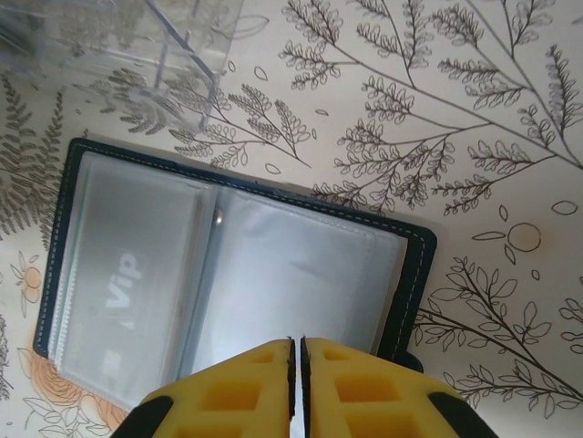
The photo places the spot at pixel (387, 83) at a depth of 5 in.
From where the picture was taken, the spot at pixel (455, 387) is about 5 in away.
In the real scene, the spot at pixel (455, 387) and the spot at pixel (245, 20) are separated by 6 in, point to point.
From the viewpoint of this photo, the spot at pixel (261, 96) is 5 in away.
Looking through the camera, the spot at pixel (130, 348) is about 6 in away.
